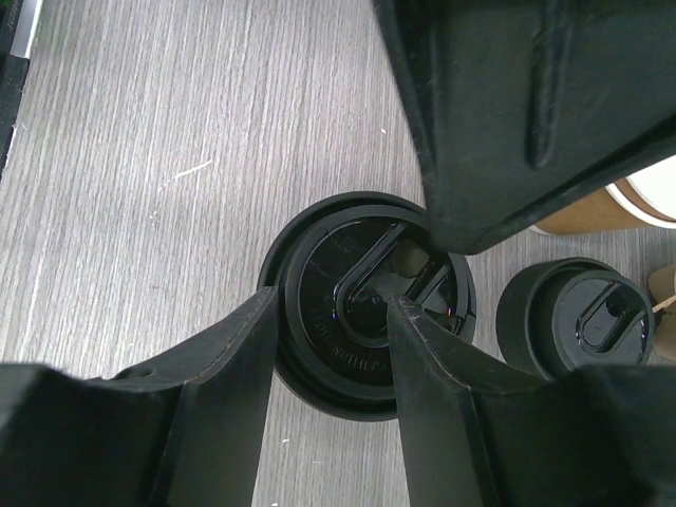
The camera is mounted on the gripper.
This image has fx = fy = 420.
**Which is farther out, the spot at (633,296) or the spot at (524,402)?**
the spot at (633,296)

